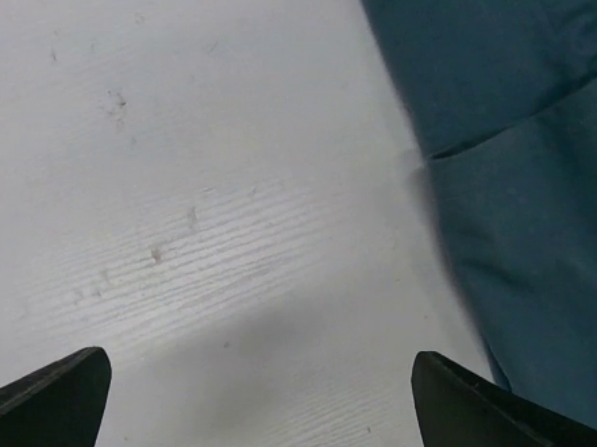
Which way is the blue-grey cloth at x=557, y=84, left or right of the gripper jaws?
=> Right!
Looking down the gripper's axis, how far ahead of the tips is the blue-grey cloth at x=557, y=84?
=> Around 194 mm to go.
